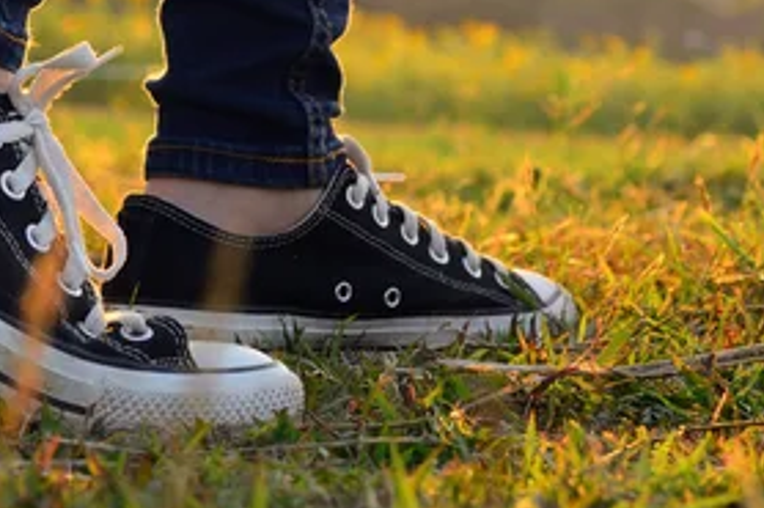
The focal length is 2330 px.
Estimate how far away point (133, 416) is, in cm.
83.1
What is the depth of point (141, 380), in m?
0.833
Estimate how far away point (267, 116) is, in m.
0.996
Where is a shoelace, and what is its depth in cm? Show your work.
Pixel: (61, 182)
Edge pixels: (28, 67), (103, 333)
Size in pixels = √((103 - 28)² + (333 - 67)²) = 276 px
Actual size ≈ 10.4 cm
Depth = focal length × actual size / size in pixels = 2330 × 10.4 / 276 = 87.8 cm
